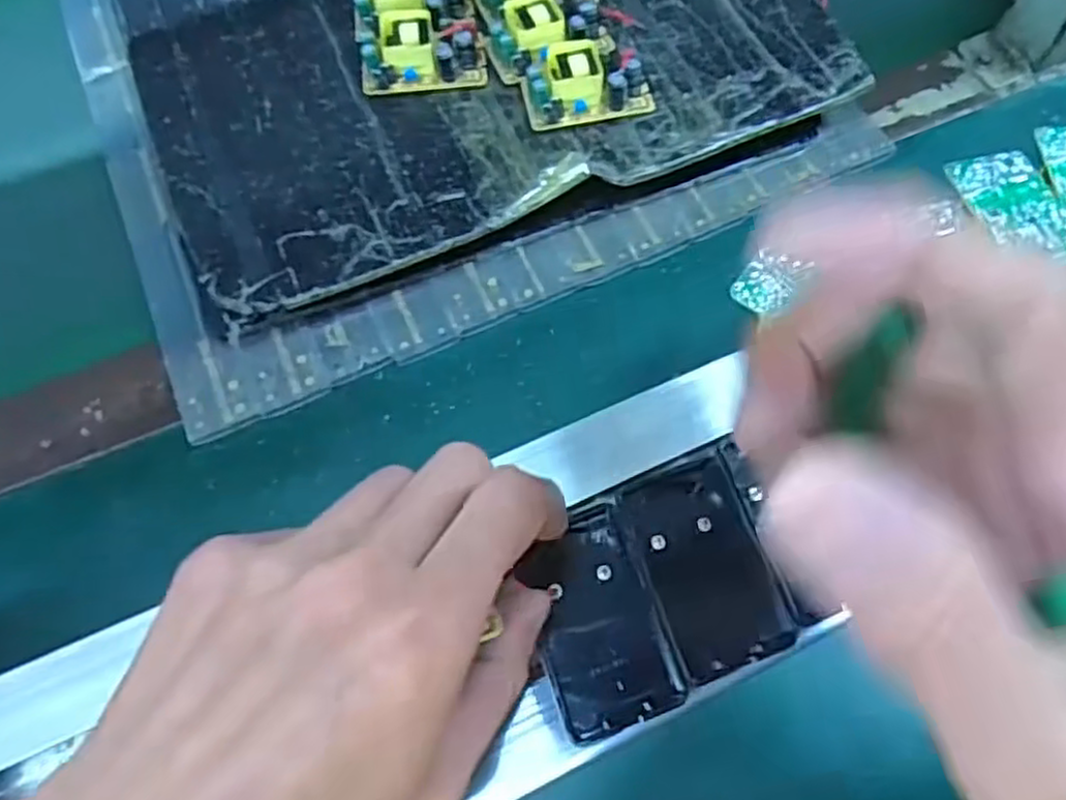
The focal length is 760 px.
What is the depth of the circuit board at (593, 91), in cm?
39.1
